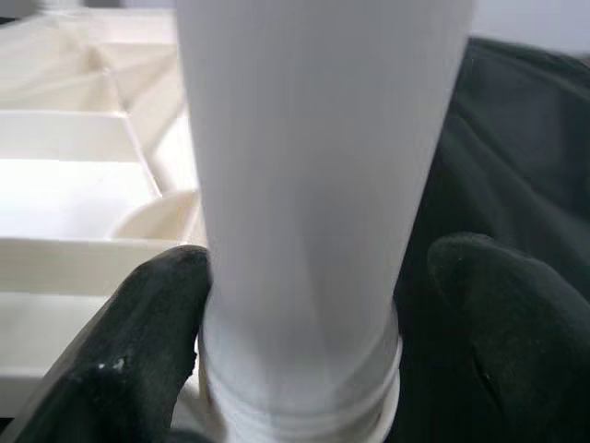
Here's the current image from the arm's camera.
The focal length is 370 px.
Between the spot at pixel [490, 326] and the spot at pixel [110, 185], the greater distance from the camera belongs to the spot at pixel [110, 185].
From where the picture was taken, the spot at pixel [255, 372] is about 7 cm away.
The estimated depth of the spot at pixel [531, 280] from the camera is 7 cm.
